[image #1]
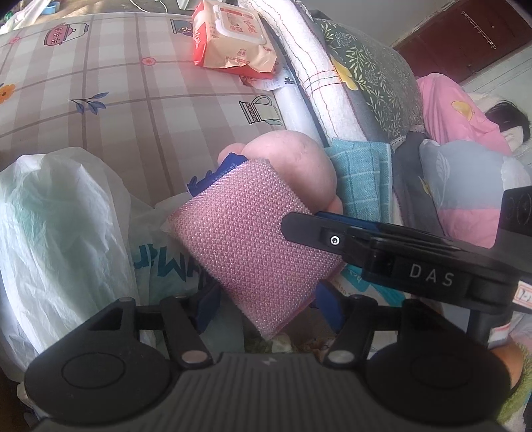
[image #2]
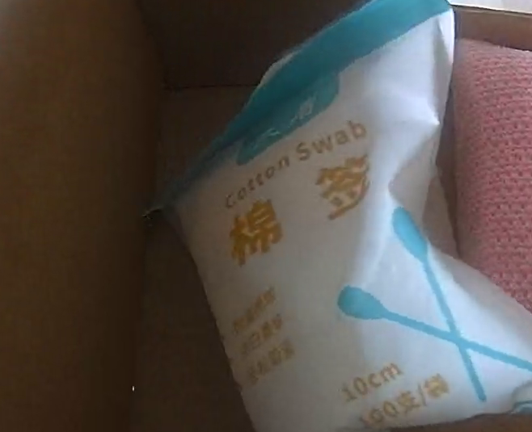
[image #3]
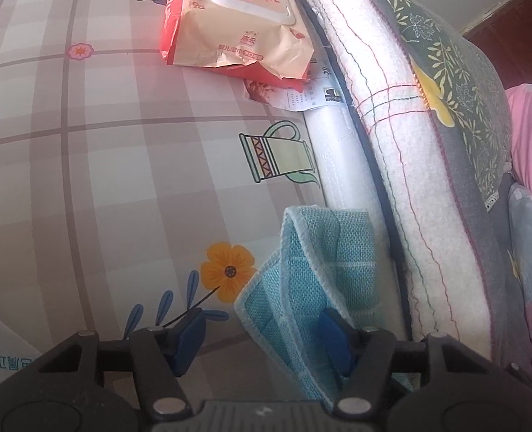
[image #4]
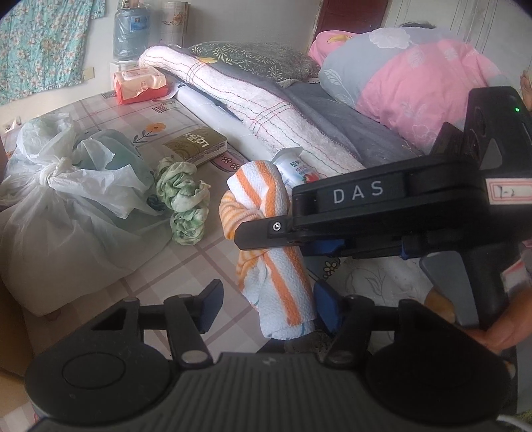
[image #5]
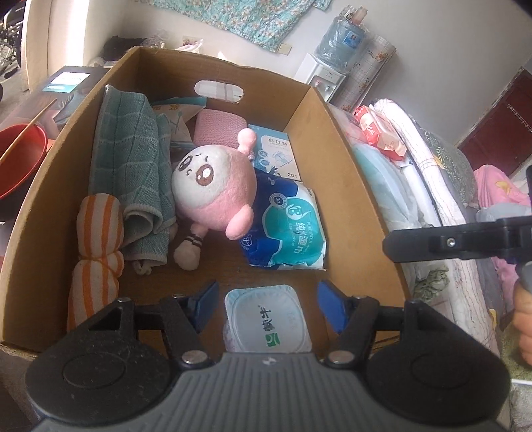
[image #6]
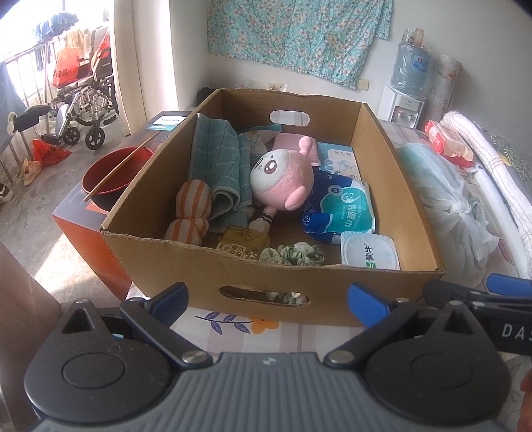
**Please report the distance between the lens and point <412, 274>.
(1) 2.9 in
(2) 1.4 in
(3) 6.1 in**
3

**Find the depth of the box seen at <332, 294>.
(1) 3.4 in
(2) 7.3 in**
2

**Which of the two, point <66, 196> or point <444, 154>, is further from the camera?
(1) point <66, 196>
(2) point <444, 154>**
2

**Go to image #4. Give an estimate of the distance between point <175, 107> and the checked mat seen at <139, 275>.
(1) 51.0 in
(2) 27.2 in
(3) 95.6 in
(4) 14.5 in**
4

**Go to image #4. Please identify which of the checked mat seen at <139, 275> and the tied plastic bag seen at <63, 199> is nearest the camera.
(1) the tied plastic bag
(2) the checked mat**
1

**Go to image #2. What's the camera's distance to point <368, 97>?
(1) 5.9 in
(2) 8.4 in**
1

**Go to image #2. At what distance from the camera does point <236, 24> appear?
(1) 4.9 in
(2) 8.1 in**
2

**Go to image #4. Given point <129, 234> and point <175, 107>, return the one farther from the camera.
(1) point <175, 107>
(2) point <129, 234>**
1

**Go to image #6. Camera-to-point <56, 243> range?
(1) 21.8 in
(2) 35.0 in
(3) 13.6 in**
2

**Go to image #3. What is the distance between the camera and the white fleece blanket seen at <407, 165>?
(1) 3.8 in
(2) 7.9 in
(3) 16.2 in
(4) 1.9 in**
2

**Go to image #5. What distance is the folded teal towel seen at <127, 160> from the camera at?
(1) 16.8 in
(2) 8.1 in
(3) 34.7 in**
2

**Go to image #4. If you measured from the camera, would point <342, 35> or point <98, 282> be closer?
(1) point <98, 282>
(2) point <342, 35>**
1

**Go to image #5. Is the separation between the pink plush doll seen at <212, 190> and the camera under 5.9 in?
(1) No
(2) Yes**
1

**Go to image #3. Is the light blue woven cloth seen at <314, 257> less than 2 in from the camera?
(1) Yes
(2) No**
2

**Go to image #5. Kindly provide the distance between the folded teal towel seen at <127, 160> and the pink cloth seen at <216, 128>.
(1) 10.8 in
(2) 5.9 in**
2

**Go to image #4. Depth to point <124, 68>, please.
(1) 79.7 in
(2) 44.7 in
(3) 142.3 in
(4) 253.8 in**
2

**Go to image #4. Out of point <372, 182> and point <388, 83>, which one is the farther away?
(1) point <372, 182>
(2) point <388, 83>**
2

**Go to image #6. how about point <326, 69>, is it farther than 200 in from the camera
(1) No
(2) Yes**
1

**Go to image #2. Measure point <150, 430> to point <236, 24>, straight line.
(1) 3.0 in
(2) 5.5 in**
2

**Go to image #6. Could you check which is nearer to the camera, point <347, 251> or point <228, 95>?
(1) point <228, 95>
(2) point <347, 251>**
2

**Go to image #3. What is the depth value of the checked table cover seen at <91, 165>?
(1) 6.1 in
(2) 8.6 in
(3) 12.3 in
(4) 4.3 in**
1

